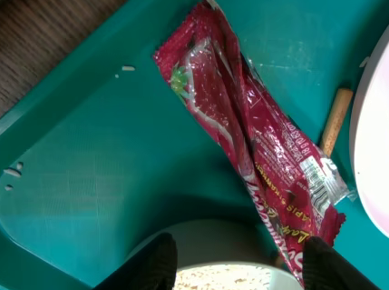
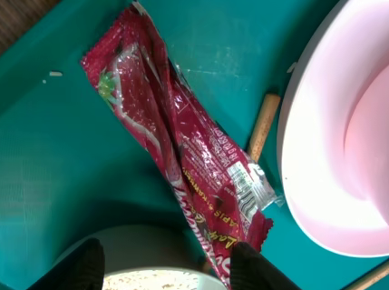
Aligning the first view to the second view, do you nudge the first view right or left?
left
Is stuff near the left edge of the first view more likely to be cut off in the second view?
yes
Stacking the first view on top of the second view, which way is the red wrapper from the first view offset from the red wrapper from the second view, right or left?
right
